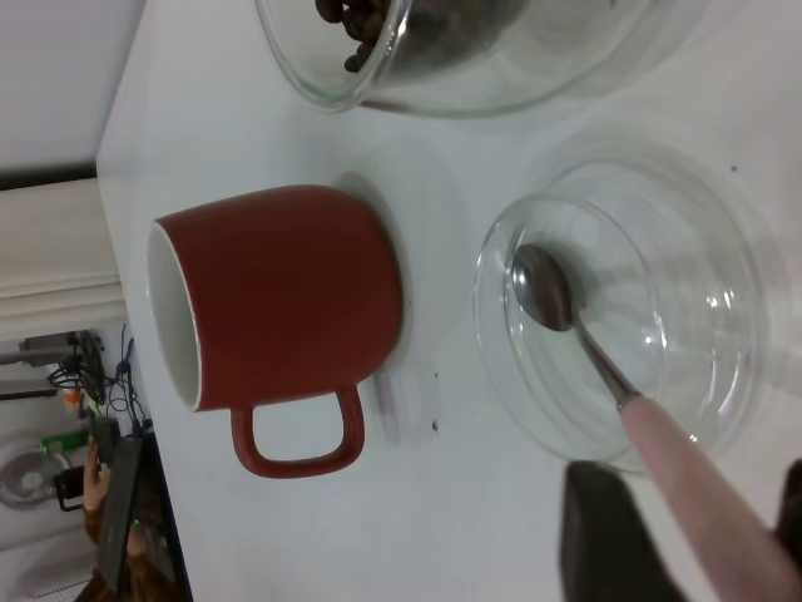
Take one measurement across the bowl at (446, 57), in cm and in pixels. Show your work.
Real size ≈ 8.7 cm
Opposite edges: (276, 58), (605, 58)
Size in the image = 605 − 276 = 329 px
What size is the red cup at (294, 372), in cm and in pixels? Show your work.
Real size ≈ 12.3 cm
Opposite edges: (252, 193), (318, 474)
Size in the image = √((318 − 252)² + (474 − 193)²) = 289 px
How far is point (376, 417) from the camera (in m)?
0.37
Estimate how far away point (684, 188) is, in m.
0.19
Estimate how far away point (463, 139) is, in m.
0.27
